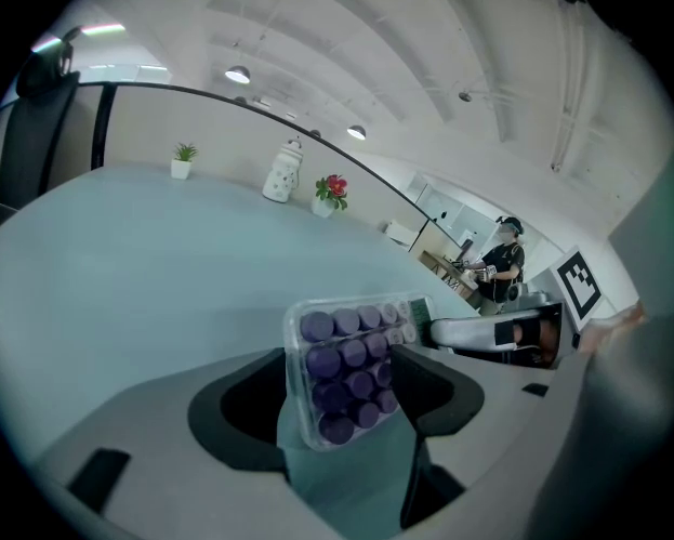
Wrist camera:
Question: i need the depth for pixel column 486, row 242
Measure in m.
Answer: Somewhere near 3.193 metres.

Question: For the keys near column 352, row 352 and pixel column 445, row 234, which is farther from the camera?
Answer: I think pixel column 445, row 234.

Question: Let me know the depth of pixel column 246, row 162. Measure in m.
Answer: Its depth is about 0.435 metres.

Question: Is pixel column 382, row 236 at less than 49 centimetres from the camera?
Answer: no

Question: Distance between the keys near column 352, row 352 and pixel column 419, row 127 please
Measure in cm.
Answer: Around 518.8 centimetres, point to point.

